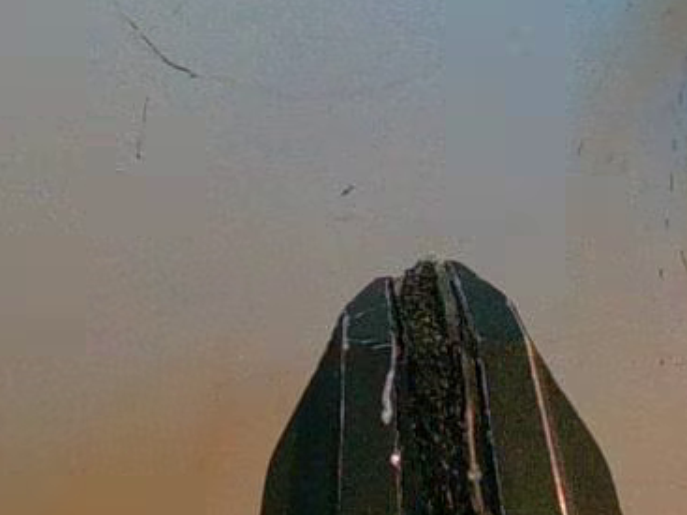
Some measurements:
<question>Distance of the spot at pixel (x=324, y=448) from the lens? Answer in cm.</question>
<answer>7.7 centimeters.</answer>
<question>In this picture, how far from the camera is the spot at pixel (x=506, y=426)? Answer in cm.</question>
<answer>7.4 centimeters.</answer>
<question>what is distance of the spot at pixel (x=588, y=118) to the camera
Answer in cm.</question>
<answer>18.8 centimeters.</answer>
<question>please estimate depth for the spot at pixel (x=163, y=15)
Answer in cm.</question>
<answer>14.2 centimeters.</answer>
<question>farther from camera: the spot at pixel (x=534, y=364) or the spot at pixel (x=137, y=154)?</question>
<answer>The spot at pixel (x=137, y=154).</answer>
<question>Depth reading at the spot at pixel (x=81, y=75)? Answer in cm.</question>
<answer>14.2 centimeters.</answer>
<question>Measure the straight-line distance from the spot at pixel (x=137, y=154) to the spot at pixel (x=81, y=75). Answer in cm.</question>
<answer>1.9 centimeters.</answer>
